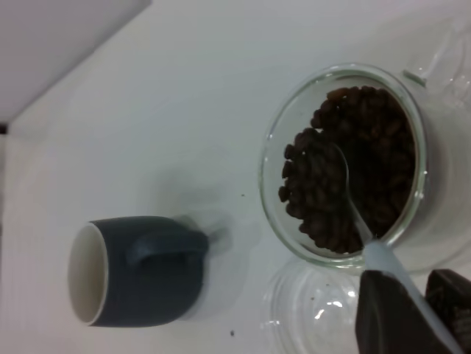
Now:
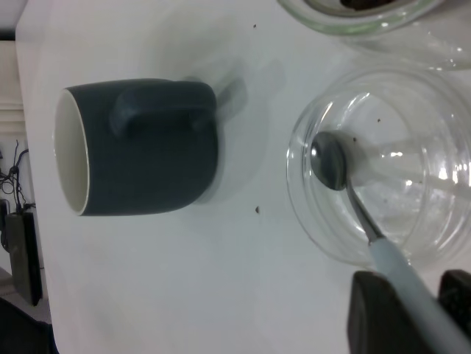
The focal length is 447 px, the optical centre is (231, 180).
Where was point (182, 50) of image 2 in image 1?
[180, 193]
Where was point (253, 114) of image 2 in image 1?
[235, 257]
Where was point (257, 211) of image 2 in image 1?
[232, 334]
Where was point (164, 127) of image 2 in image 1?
[166, 261]
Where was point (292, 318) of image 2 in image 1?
out of view
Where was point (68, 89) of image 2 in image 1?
[94, 223]
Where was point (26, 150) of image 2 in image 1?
out of view
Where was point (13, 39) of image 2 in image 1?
[4, 133]
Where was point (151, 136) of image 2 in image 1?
[156, 267]
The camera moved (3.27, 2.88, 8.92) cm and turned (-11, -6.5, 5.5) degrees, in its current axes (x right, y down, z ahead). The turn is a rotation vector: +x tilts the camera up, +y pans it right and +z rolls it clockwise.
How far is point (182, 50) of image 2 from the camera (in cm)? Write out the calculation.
In image 1: (180, 193)
Lens distortion: small
Without the rotation = (180, 193) rotated by (11, 6.5, -5.5) degrees = (228, 109)
Disparity in y = 109 − 50 = 59 px
Pixels from centre = 109 − 180 = -71 px
Depth = (focal length × move down − pixels from centre × move ahead) / disparity = (447 × 2.88 − (-71) × 8.92) / 59 = (1287.36 − (-633.32)) / 59 = 1920.68 / 59 = 32.6 cm
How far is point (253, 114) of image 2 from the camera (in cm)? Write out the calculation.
In image 1: (235, 257)
Lens distortion: small
Without the rotation = (235, 257) rotated by (11, 6.5, -5.5) degrees = (289, 168)
Disparity in y = 168 − 114 = 54 px
Pixels from centre = 168 − 180 = -12 px
Depth = (focal length × move down − pixels from centre × move ahead) / disparity = (447 × 2.88 − (-12) × 8.92) / 54 = (1287.36 − (-107.04)) / 54 = 1394.4 / 54 = 25.8 cm
